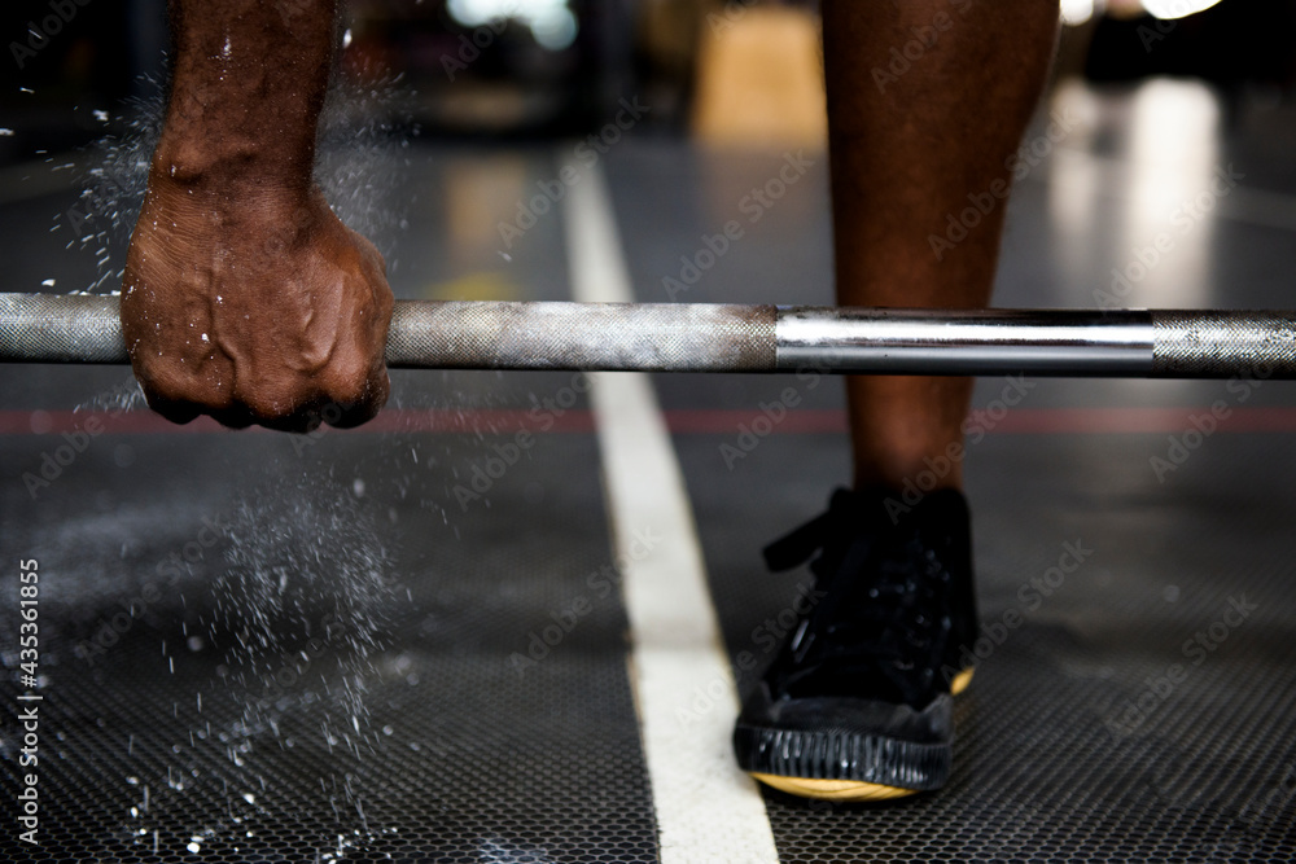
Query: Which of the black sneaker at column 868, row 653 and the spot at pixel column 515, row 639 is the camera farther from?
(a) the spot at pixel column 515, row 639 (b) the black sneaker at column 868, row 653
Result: a
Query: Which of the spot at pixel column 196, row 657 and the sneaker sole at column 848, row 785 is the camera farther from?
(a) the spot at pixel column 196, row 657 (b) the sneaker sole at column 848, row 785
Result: a
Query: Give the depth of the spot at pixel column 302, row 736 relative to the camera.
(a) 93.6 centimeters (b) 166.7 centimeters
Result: a
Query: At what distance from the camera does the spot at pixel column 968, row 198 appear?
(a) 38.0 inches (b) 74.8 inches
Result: a
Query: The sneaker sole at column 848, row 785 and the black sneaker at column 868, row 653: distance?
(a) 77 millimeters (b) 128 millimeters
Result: a
